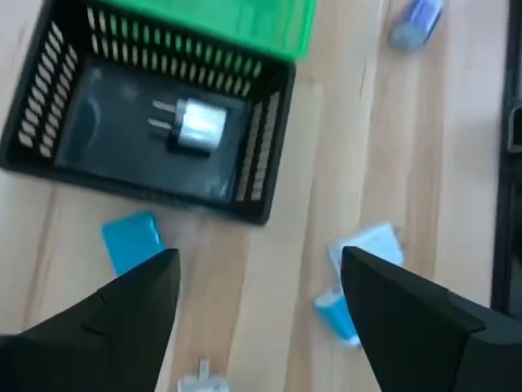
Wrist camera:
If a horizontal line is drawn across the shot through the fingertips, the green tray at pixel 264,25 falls above it.
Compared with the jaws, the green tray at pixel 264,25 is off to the right.
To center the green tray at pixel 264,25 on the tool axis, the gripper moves 1.7 centimeters right and 9.1 centimeters up.
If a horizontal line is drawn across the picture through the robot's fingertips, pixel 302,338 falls below it.
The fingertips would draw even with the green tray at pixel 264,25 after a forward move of 21.8 centimeters.
